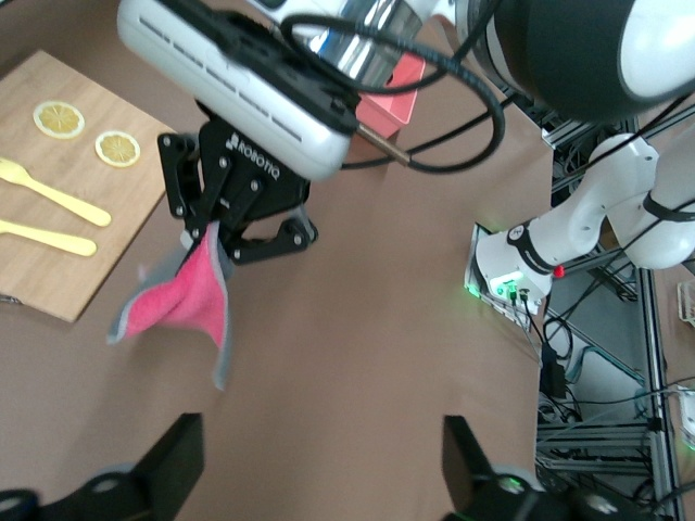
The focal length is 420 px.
Prompt: Not the pixel distance, the real one: how far is the spot at pixel column 661, row 310 from the spot at pixel column 245, row 138? Reply in plain English.
Response: It comes to 173.9 cm.

Prompt: Would the spot at pixel column 661, row 310 be more than 90 cm from the camera in this shot?
Response: yes

Prompt: Depth of the spot at pixel column 245, row 138 from the viewer? Reply in plain English.
Response: The spot at pixel column 245, row 138 sits about 25.9 cm away.

Prompt: Need to know how much deeper the spot at pixel column 257, row 494 is than the spot at pixel column 544, row 58. Reply in plain English.
Response: Roughly 35.0 cm.

Prompt: Could you estimate how far the spot at pixel column 453, row 93 is from the camera? Reply in plain English.
Response: Approximately 124.8 cm.

Prompt: Estimate how far from the lens the spot at pixel column 613, row 205 is. Reply in plain English.
Response: That's 74.8 cm.

